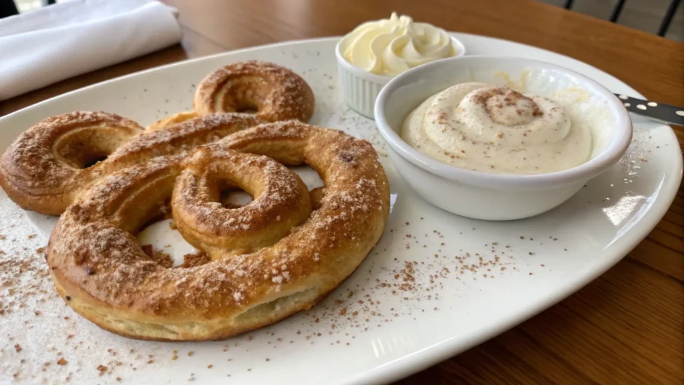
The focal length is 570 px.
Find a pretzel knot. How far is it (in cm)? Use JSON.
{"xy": [233, 241], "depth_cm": 21.3}
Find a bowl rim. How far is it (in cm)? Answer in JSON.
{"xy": [509, 180], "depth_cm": 21.6}
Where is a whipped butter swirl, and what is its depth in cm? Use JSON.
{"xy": [497, 131], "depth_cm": 24.1}
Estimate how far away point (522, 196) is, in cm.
22.3
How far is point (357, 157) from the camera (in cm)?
25.2
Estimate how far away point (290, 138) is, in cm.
26.5
